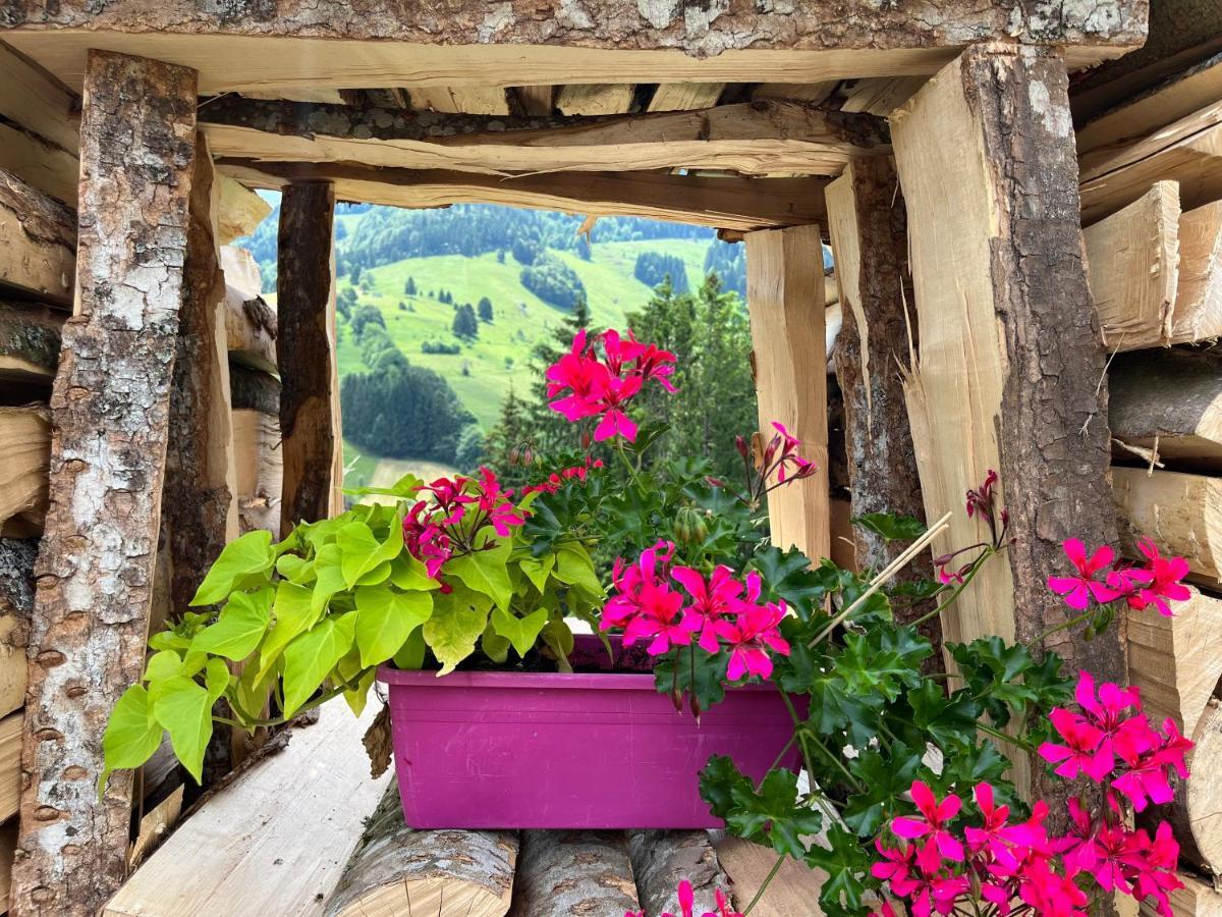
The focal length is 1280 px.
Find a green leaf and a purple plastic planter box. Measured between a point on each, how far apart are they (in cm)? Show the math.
Green leaf: at (128, 734), depth ≈ 107.8 cm
Purple plastic planter box: at (568, 747), depth ≈ 109.5 cm
Gap in the image plane ≈ 37.1 cm
Depth gap = 109.5 - 107.8 = 1.7 cm
Total distance = sqrt(gap in the image plane^2 + depth gap^2) = sqrt(37.1^2 + 1.7^2) = 37.1 cm
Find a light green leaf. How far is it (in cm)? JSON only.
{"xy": [316, 658], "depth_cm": 100.8}
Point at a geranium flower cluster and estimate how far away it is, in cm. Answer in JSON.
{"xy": [695, 610], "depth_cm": 89.5}
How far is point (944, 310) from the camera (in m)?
1.164
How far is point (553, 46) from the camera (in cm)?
112.9
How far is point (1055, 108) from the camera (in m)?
1.118
